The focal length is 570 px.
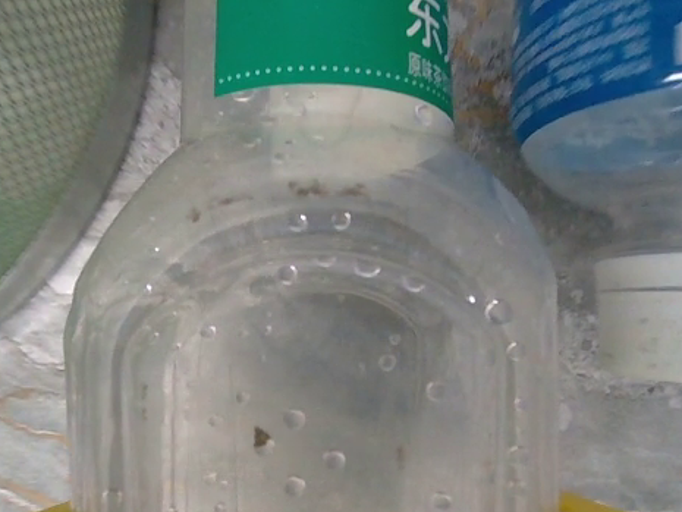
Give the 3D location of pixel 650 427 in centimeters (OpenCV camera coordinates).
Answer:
(7.0, 3.9, 13.1)

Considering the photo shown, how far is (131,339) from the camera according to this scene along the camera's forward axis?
0.206 ft

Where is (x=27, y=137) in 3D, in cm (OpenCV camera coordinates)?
(-6.7, -2.6, 12.1)

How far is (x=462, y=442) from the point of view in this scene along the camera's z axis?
0.063 meters

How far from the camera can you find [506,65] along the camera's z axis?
5.74 inches

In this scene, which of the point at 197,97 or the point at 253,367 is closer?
the point at 253,367

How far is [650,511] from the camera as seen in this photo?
0.423ft

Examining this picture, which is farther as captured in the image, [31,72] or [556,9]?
[31,72]

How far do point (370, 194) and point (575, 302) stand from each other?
0.286 ft

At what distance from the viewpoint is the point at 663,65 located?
8.1cm

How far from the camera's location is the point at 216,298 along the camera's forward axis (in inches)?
2.48

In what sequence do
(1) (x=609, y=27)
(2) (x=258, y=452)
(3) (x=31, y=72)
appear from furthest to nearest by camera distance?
(3) (x=31, y=72) > (1) (x=609, y=27) > (2) (x=258, y=452)

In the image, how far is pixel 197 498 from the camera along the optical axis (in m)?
0.059

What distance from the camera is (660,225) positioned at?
9.6 cm

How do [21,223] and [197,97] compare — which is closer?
[197,97]

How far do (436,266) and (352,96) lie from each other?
2.8 cm

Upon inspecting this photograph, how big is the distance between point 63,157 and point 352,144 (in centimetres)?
9.0

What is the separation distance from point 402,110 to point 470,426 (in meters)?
0.044

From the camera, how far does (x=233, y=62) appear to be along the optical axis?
0.082 meters

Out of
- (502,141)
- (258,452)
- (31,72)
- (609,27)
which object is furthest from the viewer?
(502,141)

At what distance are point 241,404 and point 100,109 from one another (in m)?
0.108

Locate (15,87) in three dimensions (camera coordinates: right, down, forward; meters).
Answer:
(-0.065, -0.034, 0.113)
